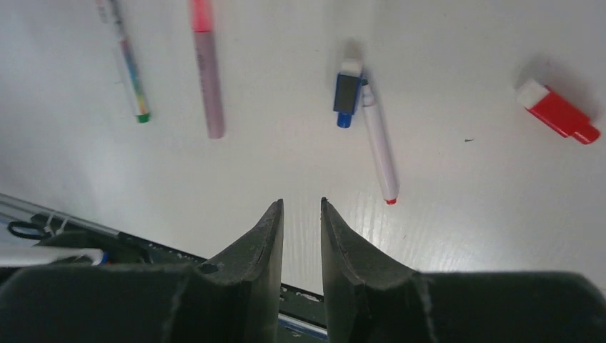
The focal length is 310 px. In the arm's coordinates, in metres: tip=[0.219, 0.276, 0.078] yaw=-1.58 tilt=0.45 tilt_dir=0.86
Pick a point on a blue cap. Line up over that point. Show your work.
Blue cap: pixel (348, 93)
Spot straight below the gripper: (340, 137)
Error right in the picture ≈ 0.005 m
Error up in the picture ≈ 0.035 m
Picture right, in the arm's axes = (cos(yaw), sin(yaw)) = (cos(-1.58), sin(-1.58)) = (-0.009, -1.000)
Picture up, in the arm's axes = (-sin(yaw), cos(yaw)) = (1.000, -0.009)
Move = error right × picture right + error up × picture up = 0.005 × (-0.009, -1.000) + 0.035 × (1.000, -0.009) = (0.035, -0.005) m
Goal = tip + move = (0.219, 0.276) + (0.035, -0.005) = (0.254, 0.271) m
Length of the move = √(0.035² + (-0.005)²) = 0.035 m
Lined up to begin with (within 0.02 m)? 0.035 ≥ 0.02, so no
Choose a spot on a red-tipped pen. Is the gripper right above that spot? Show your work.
Red-tipped pen: pixel (379, 146)
Spot straight below the gripper: (340, 137)
Error right in the picture ≈ 0.026 m
Error up in the picture ≈ 0.001 m
Picture right, in the arm's axes = (cos(yaw), sin(yaw)) = (cos(-1.58), sin(-1.58)) = (-0.009, -1.000)
Picture up, in the arm's axes = (-sin(yaw), cos(yaw)) = (1.000, -0.009)
Move = error right × picture right + error up × picture up = 0.026 × (-0.009, -1.000) + 0.001 × (1.000, -0.009) = (0.001, -0.026) m
Goal = tip + move = (0.219, 0.276) + (0.001, -0.026) = (0.220, 0.250) m
Length of the move = √(0.001² + (-0.026)²) = 0.026 m
Lined up (within 0.02 m)? 0.026 ≥ 0.02, so no
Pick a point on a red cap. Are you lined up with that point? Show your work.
Red cap: pixel (559, 113)
Spot straight below the gripper: (340, 137)
Error right in the picture ≈ 0.109 m
Error up in the picture ≈ 0.039 m
Picture right, in the arm's axes = (cos(yaw), sin(yaw)) = (cos(-1.58), sin(-1.58)) = (-0.009, -1.000)
Picture up, in the arm's axes = (-sin(yaw), cos(yaw)) = (1.000, -0.009)
Move = error right × picture right + error up × picture up = 0.109 × (-0.009, -1.000) + 0.039 × (1.000, -0.009) = (0.038, -0.109) m
Goal = tip + move = (0.219, 0.276) + (0.038, -0.109) = (0.257, 0.167) m
Length of the move = √(0.038² + (-0.109)²) = 0.115 m
Lined up (within 0.02 m)? 0.115 ≥ 0.02, so no
